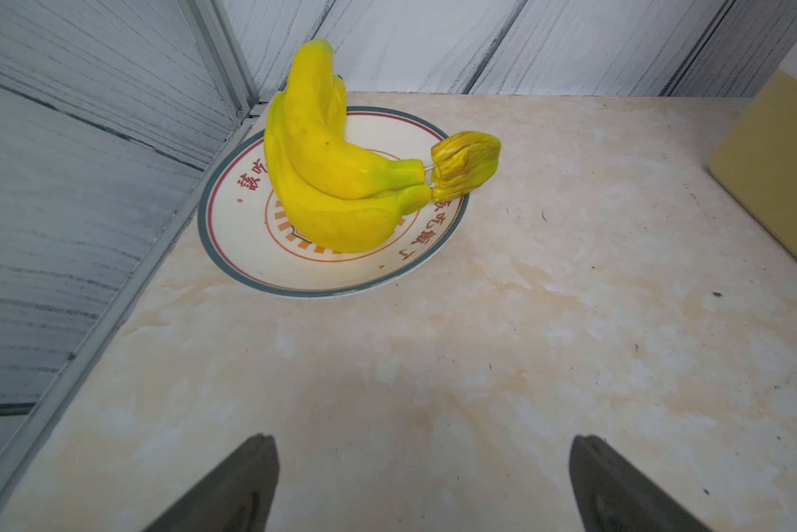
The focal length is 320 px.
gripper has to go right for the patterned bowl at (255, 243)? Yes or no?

No

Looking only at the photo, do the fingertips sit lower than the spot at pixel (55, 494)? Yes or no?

No

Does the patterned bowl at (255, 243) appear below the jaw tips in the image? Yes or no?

No

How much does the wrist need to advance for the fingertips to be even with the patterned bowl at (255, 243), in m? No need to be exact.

0.14 m

